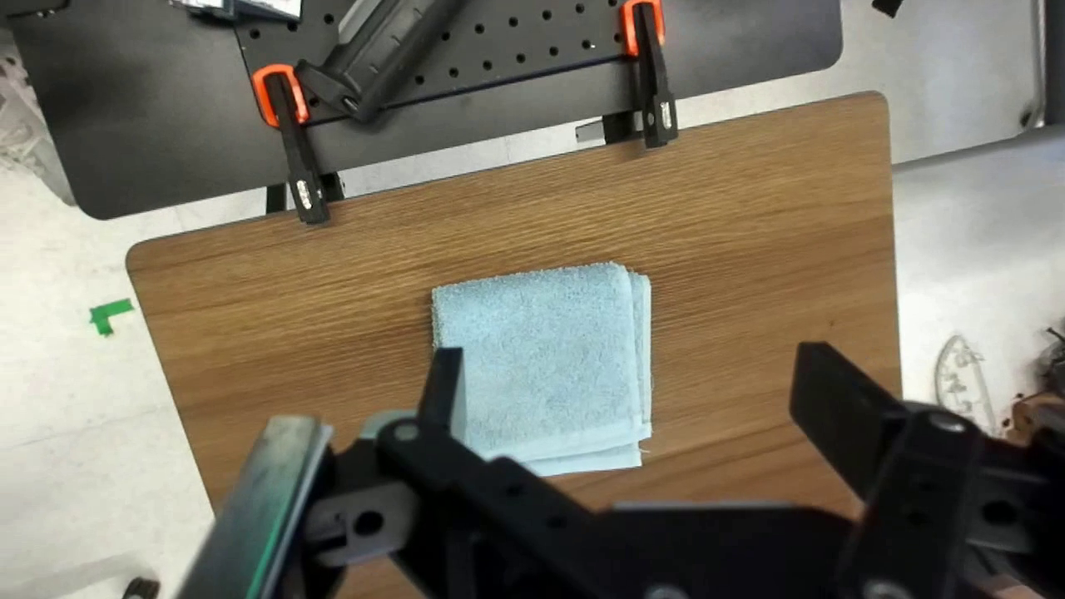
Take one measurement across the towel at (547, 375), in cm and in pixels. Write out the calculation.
Real span: about 18.1 cm
Edges: (537, 270), (558, 474)
Apparent span = sqrt((558 - 537)^2 + (474 - 270)^2) = 205 px
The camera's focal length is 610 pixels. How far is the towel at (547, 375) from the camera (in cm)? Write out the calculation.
Distance from the camera = focal length * real span / apparent span = 610 * 18.1 / 205 = 53.9 cm
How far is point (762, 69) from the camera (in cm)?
48.8
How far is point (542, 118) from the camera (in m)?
0.472
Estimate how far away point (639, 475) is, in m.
0.562
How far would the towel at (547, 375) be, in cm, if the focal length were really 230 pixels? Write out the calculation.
Distance from the camera = focal length * real span / apparent span = 230 * 18.1 / 205 = 20.3 cm
